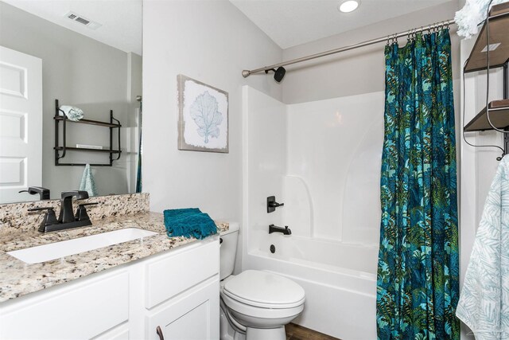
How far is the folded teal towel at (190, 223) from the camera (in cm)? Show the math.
Edges: (164, 223), (215, 223)
Real span ~ 21.0 cm
Span in pixels = 215 - 164 = 51 px
Focal length ~ 260 px
Distance from the camera = focal length * real span / span in pixels = 260 * 21.0 / 51 = 107.1 cm
